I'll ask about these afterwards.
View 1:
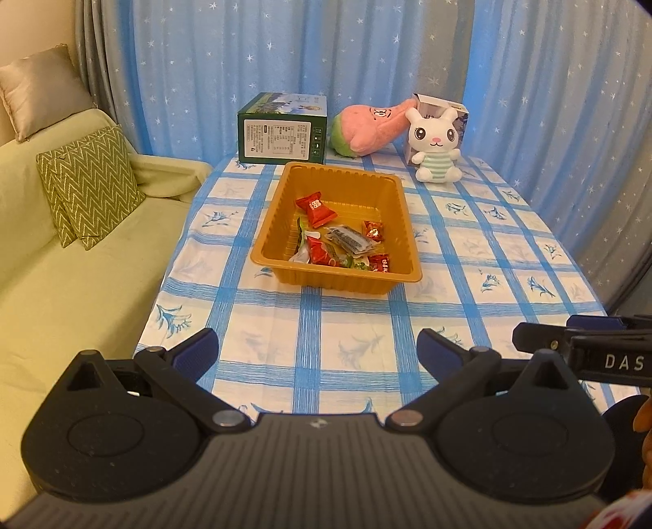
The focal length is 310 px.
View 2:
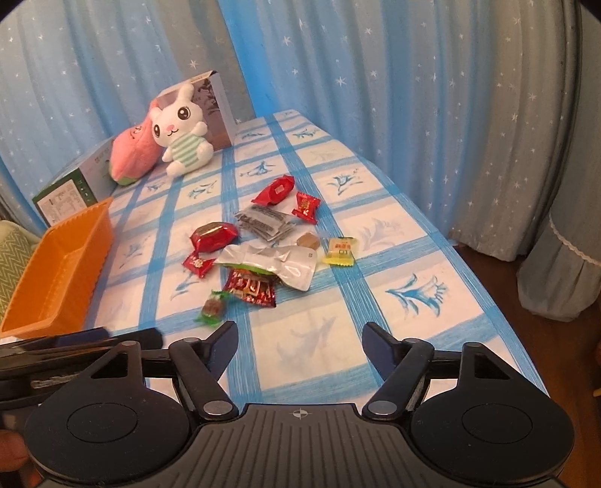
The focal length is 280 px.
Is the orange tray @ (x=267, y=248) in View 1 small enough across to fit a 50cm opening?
yes

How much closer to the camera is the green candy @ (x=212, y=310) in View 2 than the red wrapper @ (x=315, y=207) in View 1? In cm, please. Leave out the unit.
24.5

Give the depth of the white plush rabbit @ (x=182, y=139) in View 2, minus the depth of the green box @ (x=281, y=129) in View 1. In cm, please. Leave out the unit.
-13.5

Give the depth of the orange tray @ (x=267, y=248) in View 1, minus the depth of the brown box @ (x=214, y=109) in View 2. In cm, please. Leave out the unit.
-14.7

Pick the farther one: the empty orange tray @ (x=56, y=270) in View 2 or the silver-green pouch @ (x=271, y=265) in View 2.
empty orange tray

